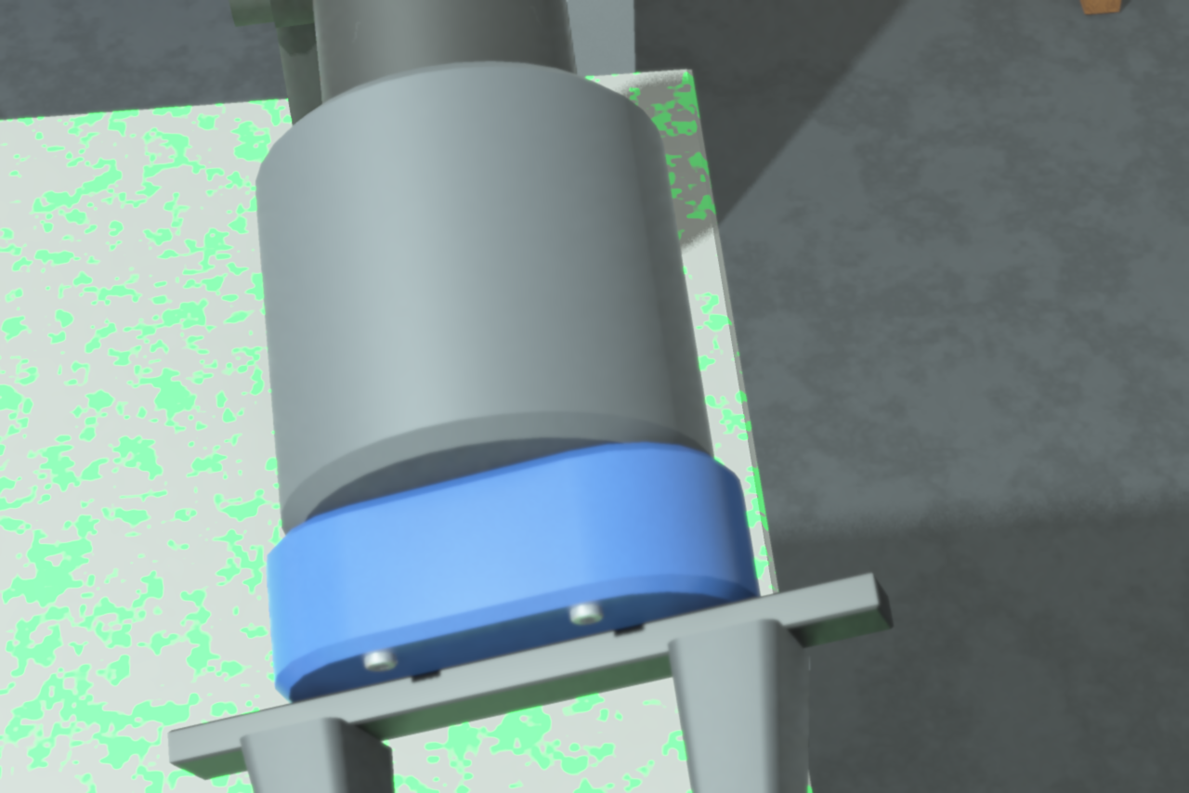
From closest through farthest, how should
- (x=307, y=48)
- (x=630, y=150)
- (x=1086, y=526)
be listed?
1. (x=630, y=150)
2. (x=307, y=48)
3. (x=1086, y=526)

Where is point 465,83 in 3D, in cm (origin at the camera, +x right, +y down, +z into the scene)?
(-2.1, -5.1, 37.9)

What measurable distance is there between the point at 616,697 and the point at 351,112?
291 millimetres

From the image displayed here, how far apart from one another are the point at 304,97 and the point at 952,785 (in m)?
1.052

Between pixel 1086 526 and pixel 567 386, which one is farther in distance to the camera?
pixel 1086 526

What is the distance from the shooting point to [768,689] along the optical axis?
0.349 m

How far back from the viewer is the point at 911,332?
184.7 centimetres

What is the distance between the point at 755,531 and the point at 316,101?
6.95 inches

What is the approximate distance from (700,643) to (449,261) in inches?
2.80

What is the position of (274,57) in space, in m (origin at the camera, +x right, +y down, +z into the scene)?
(-0.287, -0.304, 2.097)

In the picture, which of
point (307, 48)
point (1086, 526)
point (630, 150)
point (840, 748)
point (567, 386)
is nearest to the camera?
point (567, 386)

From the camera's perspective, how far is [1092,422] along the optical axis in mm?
1779

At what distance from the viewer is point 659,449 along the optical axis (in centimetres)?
36.2

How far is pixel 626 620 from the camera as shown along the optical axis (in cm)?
36.4

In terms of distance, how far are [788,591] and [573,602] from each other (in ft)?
0.110

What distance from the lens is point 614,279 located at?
0.373 m

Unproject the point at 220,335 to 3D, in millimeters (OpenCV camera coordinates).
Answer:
(-117, -19, 735)

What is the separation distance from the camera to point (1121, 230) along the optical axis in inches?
75.49

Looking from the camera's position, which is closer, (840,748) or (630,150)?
(630,150)

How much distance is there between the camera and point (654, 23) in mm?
2113

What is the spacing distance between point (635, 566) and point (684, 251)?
1.341ft

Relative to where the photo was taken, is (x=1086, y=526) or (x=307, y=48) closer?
(x=307, y=48)

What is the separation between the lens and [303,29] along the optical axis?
0.604m
